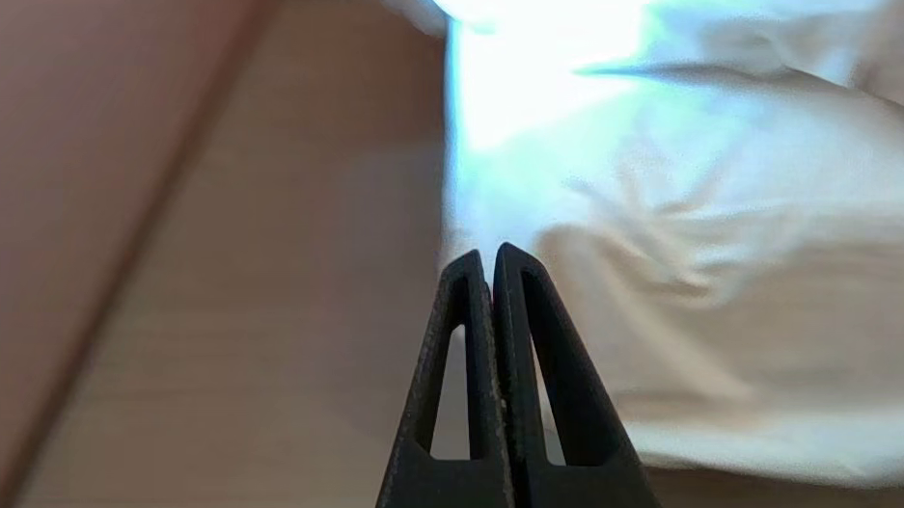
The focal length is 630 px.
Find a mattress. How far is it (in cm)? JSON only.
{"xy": [795, 256], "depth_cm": 46.6}
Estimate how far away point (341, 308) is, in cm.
116.3
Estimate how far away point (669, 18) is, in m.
0.479
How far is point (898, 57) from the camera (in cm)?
45.3
